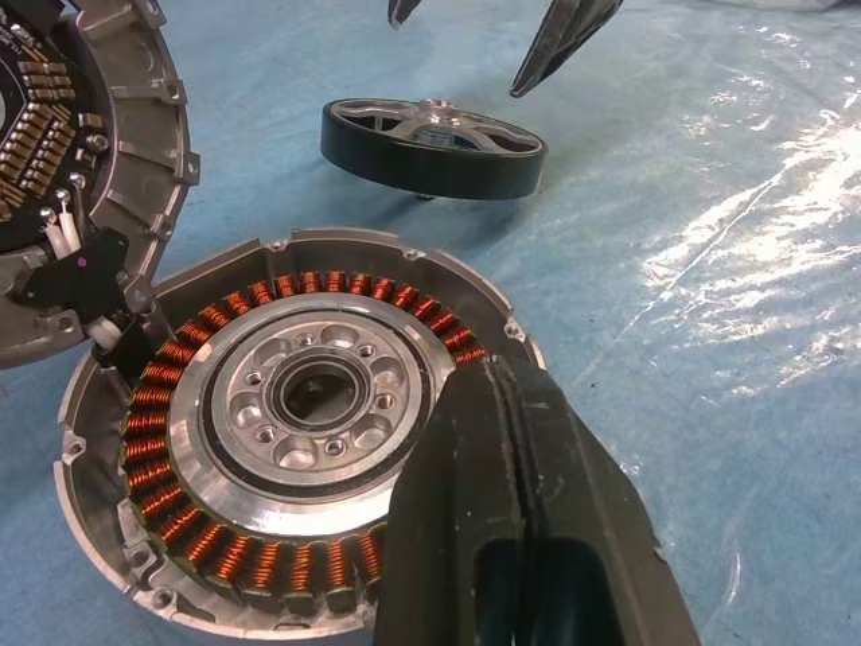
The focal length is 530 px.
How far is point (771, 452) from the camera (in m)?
0.15
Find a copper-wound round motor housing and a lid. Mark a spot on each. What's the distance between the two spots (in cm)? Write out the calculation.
Copper-wound round motor housing: pixel (249, 458), depth ~ 10.0 cm
Lid: pixel (94, 124), depth ~ 10.8 cm
Difference across the image ~ 7.6 cm
Depth difference = 10.8 - 10.0 = 0.8 cm
Distance = sqrt(difference across the image**2 + depth difference**2) = sqrt(7.6**2 + 0.8**2) = 7.6 cm
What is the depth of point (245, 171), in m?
0.21
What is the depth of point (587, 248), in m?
0.20
